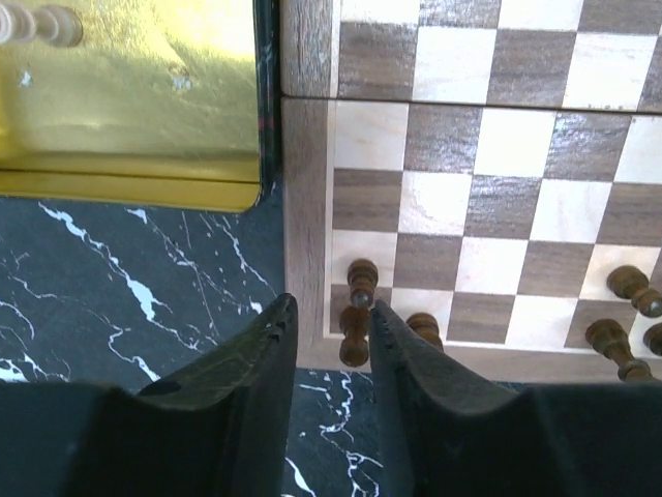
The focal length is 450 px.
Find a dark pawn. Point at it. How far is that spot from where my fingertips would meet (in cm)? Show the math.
Where the fingertips would meet: at (331, 306), depth: about 14.9 cm
Dark pawn: at (628, 280), depth: about 20.4 cm
Ahead = object depth - fingertip depth = 20.4 - 14.9 = 5.5 cm
Right of the fingertips: about 13.6 cm
Down from the fingertips: about -0.5 cm
Total distance = sqrt(ahead^2 + right^2 + down^2) = sqrt(5.5^2 + 13.6^2 + (-0.5)^2) = 14.7 cm
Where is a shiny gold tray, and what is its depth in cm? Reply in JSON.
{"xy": [113, 119], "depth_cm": 21.8}
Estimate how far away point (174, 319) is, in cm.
27.0
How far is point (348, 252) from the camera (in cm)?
21.6
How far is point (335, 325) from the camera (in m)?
0.235
